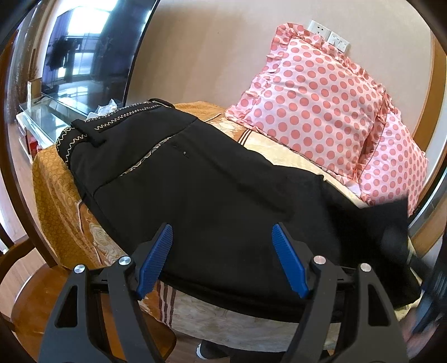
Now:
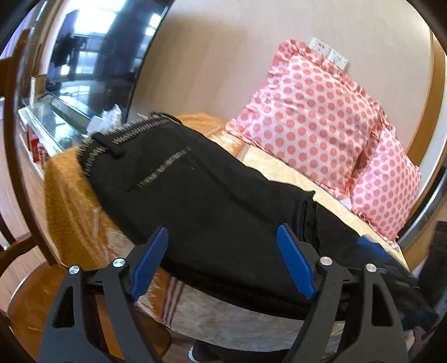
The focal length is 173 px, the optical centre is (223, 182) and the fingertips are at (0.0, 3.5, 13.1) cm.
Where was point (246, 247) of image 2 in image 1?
[247, 241]
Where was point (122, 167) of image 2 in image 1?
[104, 156]
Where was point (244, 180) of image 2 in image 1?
[247, 164]
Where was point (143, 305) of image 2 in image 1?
[141, 306]
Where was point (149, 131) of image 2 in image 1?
[136, 116]
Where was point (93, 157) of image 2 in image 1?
[72, 147]
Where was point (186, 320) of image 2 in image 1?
[186, 323]
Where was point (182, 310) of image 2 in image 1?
[179, 314]
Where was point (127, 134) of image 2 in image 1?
[111, 120]
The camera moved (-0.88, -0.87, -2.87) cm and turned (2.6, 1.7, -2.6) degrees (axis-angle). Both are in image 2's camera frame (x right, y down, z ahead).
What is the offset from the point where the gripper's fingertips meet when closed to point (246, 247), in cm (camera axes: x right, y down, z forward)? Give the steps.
In image 1: (247, 241)
Lens distortion: small
Without the rotation = (247, 241) rotated by (-2.6, -1.7, 2.6) degrees = (239, 251)
Disparity in x = 239 - 246 = -7 px, too small to triangulate
Depth ≈ 15.5 cm
Right of the camera ≈ 2.2 cm
Down from the camera ≈ 6.1 cm
From the fingertips = (right, down, depth) - fingertips = (2.2, 6.1, 15.5) - (0.0, 3.5, 13.1) = (2.2, 2.6, 2.4) cm
Would the fingertips close on that exact spot? no
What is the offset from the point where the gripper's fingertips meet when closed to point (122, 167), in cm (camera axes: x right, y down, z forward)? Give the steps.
In image 1: (104, 156)
Lens distortion: too large to triangulate
Depth ≈ 15.2 cm
Right of the camera ≈ -10.1 cm
Down from the camera ≈ -1.5 cm
From the fingertips = (right, down, depth) - fingertips = (-10.1, -1.5, 15.2) - (0.0, 3.5, 13.1) = (-10.1, -5.0, 2.1) cm
Would the fingertips close on that exact spot? no
